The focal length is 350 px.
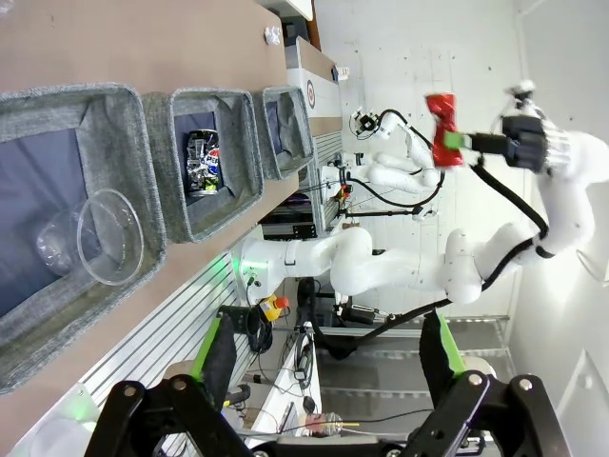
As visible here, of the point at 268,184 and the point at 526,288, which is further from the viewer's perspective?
the point at 526,288

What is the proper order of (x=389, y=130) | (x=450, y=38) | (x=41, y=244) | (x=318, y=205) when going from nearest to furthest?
(x=41, y=244), (x=389, y=130), (x=318, y=205), (x=450, y=38)

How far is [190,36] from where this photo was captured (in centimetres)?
55.1

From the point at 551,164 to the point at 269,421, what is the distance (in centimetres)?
99.2

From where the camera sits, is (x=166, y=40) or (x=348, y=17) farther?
(x=348, y=17)

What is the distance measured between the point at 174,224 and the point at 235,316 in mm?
531

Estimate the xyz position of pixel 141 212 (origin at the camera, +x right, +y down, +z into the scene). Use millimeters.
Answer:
(-202, -27, 388)

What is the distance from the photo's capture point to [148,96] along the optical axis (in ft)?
1.352

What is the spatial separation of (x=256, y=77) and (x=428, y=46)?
3.266m

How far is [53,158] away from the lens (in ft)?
1.003

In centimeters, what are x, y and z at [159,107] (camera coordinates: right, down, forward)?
(-18.9, -16.4, 39.6)

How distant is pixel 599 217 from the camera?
1885 mm

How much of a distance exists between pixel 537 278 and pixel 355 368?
219.1 cm

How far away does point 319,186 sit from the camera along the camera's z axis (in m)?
2.106

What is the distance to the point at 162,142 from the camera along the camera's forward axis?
0.411m

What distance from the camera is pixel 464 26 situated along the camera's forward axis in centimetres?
304.0

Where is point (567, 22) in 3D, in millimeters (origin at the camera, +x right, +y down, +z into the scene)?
(2195, -1781, 1864)

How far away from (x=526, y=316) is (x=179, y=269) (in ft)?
12.723

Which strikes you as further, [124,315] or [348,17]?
[348,17]

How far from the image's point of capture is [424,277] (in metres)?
0.910

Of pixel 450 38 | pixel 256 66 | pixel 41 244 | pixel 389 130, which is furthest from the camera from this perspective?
pixel 450 38

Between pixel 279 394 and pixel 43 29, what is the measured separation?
1.122 meters

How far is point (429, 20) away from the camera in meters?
3.130
